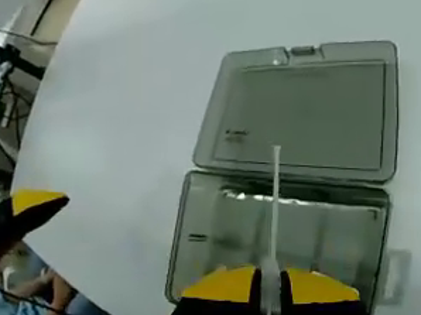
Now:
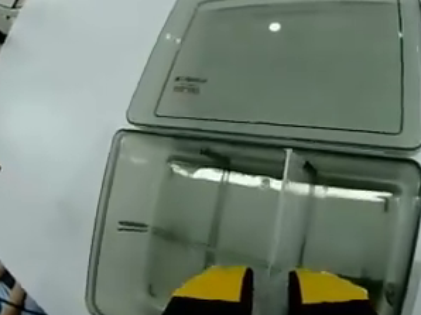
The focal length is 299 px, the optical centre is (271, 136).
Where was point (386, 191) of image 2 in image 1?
[375, 206]
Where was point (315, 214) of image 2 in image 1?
[327, 221]
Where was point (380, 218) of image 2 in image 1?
[372, 223]
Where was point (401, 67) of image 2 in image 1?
[382, 122]
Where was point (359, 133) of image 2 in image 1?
[353, 170]
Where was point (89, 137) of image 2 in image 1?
[150, 171]
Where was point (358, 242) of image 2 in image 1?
[357, 240]
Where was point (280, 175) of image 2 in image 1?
[302, 198]
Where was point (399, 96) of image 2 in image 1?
[380, 143]
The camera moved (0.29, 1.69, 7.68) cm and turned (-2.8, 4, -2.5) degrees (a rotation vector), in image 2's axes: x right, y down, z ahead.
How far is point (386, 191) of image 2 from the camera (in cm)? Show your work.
Match in image 1: (375, 206)
Lens distortion: too large to triangulate
Depth ≈ 14.4 cm
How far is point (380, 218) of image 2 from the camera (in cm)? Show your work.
Match in image 1: (372, 223)
Lens distortion: too large to triangulate
Depth ≈ 14.1 cm
